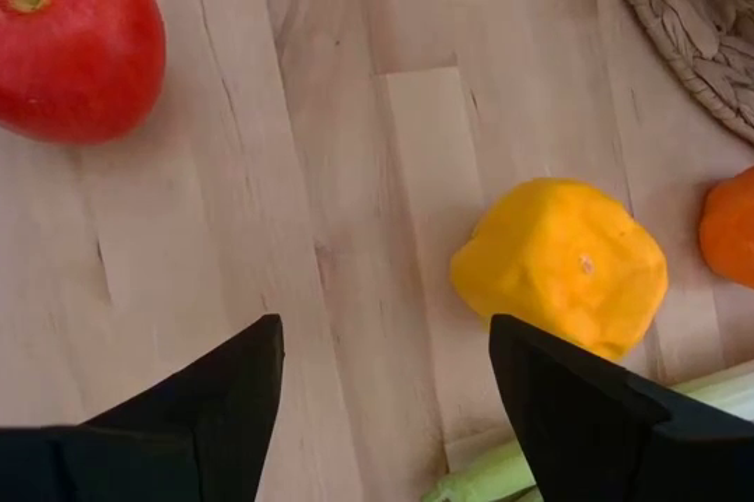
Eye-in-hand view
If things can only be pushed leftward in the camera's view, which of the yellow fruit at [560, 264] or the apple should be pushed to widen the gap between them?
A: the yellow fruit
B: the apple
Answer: B: the apple
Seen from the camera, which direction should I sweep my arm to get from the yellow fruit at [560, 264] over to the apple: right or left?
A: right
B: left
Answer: B: left
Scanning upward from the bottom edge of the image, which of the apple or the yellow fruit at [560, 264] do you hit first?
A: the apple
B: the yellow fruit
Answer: B: the yellow fruit
